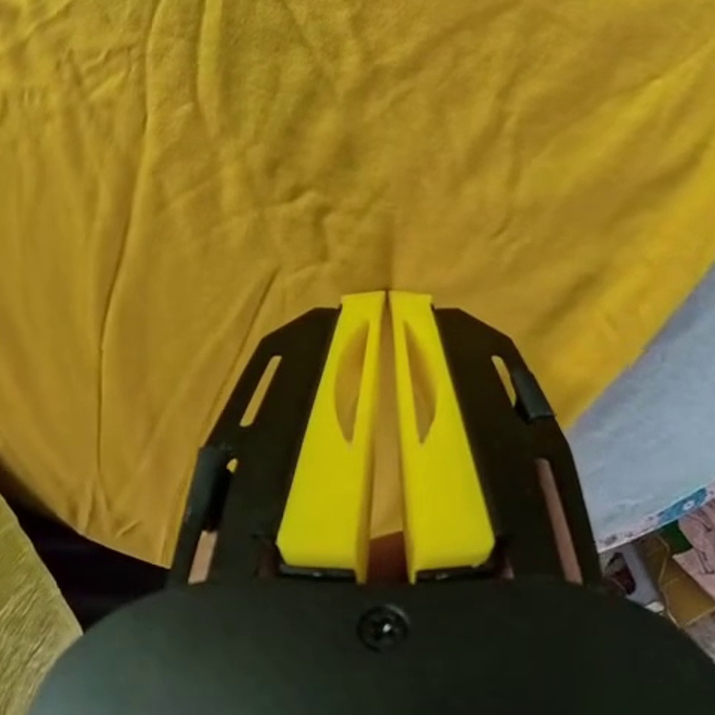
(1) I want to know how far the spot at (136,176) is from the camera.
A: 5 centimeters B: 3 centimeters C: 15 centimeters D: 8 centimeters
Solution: C
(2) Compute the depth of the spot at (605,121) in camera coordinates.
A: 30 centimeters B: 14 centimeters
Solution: B
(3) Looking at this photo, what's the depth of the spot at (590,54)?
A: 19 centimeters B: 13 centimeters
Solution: B
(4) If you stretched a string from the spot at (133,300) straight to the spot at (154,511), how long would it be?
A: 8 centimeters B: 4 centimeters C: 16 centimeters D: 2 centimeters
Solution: C
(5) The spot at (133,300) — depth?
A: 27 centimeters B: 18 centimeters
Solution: B
